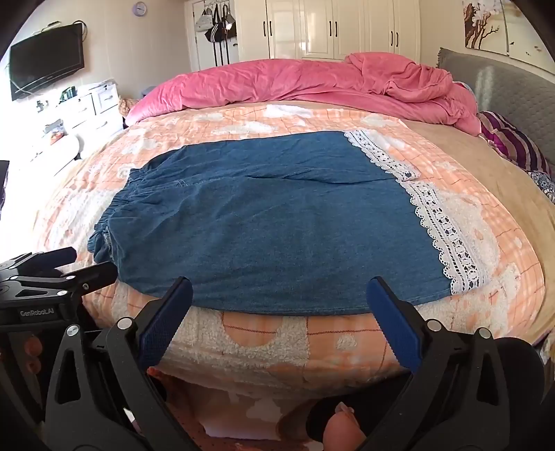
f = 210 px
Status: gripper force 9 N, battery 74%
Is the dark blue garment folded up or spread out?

The dark blue garment is spread out flat on the bed.

Can you tell how far the orange-and-white fleece blanket at (263, 343) is from the camera? Tell me briefly.

16.3 cm.

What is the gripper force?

The gripper force is 9 N.

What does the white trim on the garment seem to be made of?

The white trim seems to be made of lace.

Please estimate how far the spot at (357, 62) lies from the orange-and-white fleece blanket at (263, 343). Answer in a sentence.

It comes to 113.9 cm.

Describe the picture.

A dark blue garment with white lace trim lies on a bed with a patterned orange-and-white cover, with a bunched pink cover behind it, white cabinets and a wall-mounted screen in the background, and black gripper fingers with blue pads in front.

